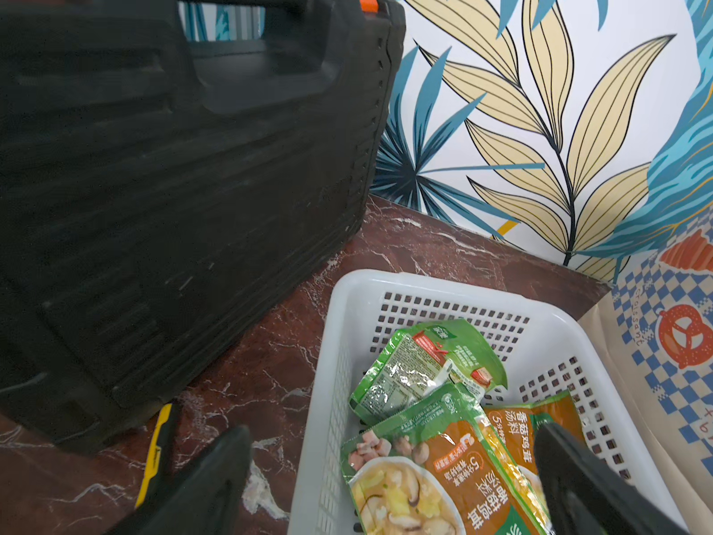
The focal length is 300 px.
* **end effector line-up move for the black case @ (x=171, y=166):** 5 in left, then 2 in up
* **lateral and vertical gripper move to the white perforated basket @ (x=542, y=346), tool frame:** 7 in right, then 5 in down
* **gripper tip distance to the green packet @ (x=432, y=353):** 9 in
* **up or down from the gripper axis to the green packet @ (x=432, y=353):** down
